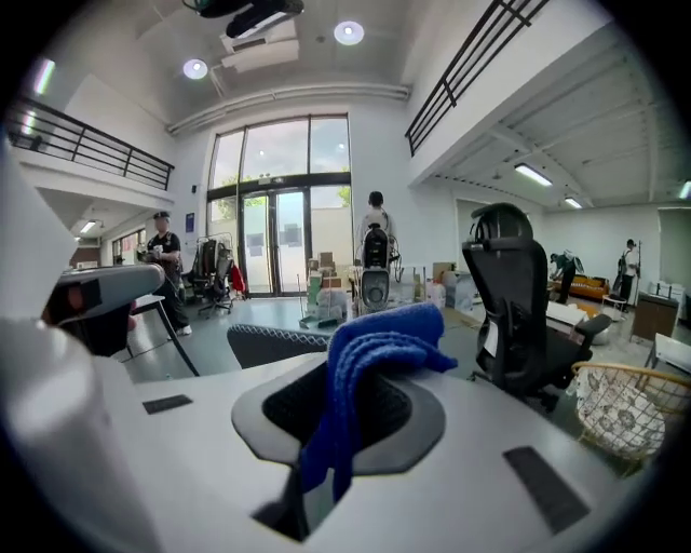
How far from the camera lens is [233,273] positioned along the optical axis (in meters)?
2.913

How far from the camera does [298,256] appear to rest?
3.482 metres

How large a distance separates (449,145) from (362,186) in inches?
70.63

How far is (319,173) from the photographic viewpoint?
3213 mm

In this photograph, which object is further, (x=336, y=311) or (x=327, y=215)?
(x=327, y=215)

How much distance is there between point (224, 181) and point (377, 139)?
12.138 feet

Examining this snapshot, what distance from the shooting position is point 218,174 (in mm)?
3043

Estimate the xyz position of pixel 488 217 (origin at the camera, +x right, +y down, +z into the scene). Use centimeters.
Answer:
(56.1, -23.1, 51.6)

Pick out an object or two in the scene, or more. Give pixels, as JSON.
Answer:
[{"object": "black office chair", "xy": [518, 314]}]

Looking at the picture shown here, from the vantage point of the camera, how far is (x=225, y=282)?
8.254 feet

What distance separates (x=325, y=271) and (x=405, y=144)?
3.288m

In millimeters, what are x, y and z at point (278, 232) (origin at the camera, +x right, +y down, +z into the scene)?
(-1546, -943, 3387)

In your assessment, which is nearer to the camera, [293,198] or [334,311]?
[334,311]

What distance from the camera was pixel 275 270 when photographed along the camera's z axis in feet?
11.359

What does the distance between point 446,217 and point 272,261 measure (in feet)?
13.224

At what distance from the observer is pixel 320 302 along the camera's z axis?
7.589 feet

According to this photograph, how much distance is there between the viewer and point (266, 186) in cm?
318.3
